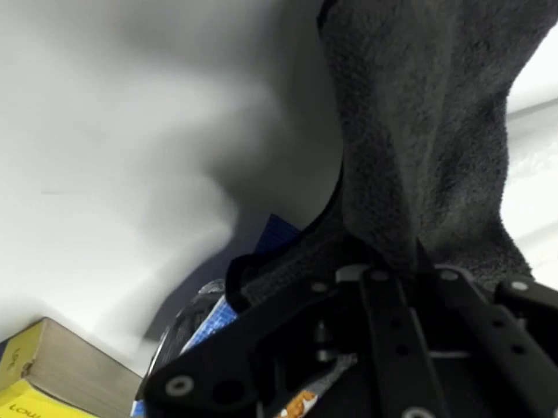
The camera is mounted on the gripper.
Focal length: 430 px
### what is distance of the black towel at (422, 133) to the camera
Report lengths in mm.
134mm.

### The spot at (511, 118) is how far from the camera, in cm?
26cm.

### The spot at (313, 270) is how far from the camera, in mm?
152mm.

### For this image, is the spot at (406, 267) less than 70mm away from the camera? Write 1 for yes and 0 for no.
0

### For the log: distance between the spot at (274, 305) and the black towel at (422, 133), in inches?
3in.

